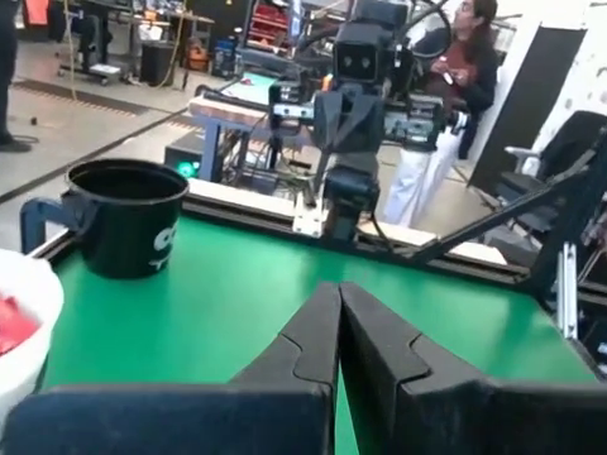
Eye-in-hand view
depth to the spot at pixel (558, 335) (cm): 62
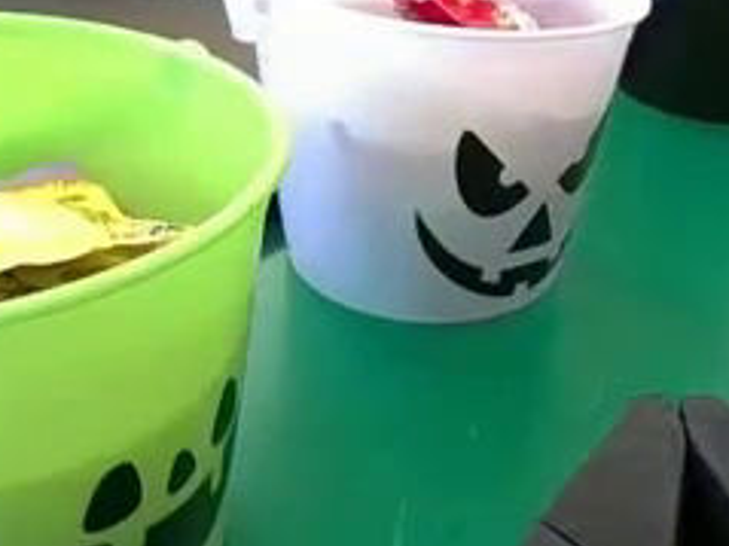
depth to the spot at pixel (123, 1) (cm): 348
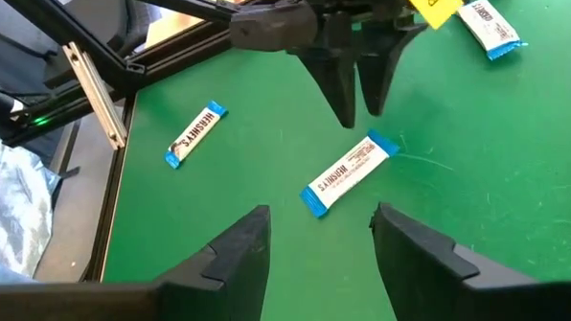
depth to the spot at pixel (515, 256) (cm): 21
